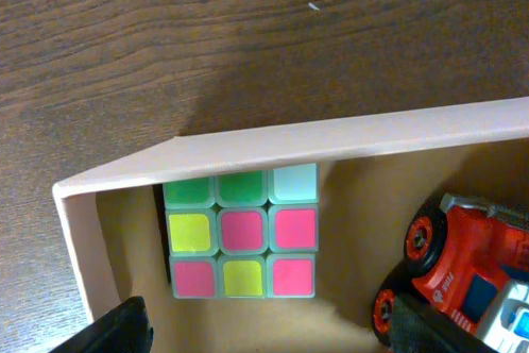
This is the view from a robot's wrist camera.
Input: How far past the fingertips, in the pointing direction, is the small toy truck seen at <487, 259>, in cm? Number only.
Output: 4.3
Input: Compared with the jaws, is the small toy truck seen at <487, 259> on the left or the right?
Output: right
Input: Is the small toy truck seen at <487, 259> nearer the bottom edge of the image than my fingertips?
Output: no
